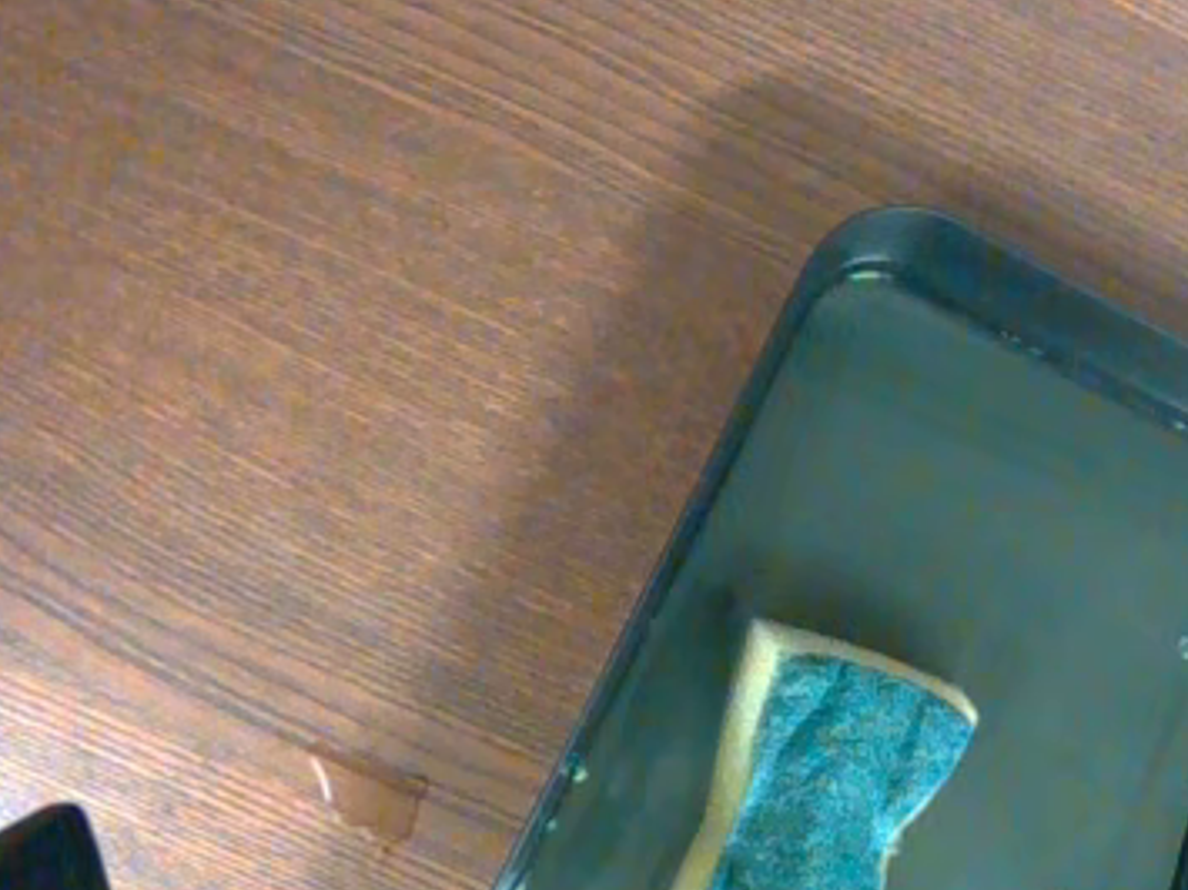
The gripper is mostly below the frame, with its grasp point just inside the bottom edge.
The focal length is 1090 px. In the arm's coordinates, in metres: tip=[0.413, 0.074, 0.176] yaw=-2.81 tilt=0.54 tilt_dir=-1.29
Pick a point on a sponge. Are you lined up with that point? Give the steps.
Sponge: at (811, 844)
Where the gripper would land: (618, 667)
Offset right in the picture ≈ 0.045 m
Offset up in the picture ≈ -0.038 m
Picture right, in the arm's axes = (cos(yaw), sin(yaw)) = (cos(-2.81), sin(-2.81)) = (-0.946, -0.326)
Picture up, in the arm's axes = (-sin(yaw), cos(yaw)) = (0.326, -0.946)
Move = offset right × picture right + offset up × picture up = 0.045 × (-0.946, -0.326) + (-0.038) × (0.326, -0.946) = (-0.055, 0.021) m
New position = tip + move = (0.413, 0.074) + (-0.055, 0.021) = (0.358, 0.095) m
Length of the move = √((-0.055)² + 0.021²) = 0.059 m
Lined up (within 0.02 m)? 0.059 ≥ 0.02, so no
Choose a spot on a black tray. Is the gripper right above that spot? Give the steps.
Black tray: at (1149, 587)
Where the gripper would land: (618, 667)
Offset right in the picture ≈ 0.138 m
Offset up in the picture ≈ 0.021 m
Picture right, in the arm's axes = (cos(yaw), sin(yaw)) = (cos(-2.81), sin(-2.81)) = (-0.946, -0.326)
Picture up, in the arm's axes = (-sin(yaw), cos(yaw)) = (0.326, -0.946)
Move = offset right × picture right + offset up × picture up = 0.138 × (-0.946, -0.326) + 0.021 × (0.326, -0.946) = (-0.124, -0.065) m
New position = tip + move = (0.413, 0.074) + (-0.124, -0.065) = (0.289, 0.009) m
Length of the move = √((-0.124)² + (-0.065)²) = 0.140 m
Lined up (within 0.02 m)? 0.140 ≥ 0.02, so no
